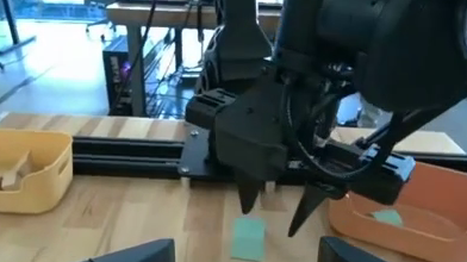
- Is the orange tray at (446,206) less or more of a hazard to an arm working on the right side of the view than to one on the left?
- More.
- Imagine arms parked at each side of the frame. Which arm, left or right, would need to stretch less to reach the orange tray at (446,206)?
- Right.
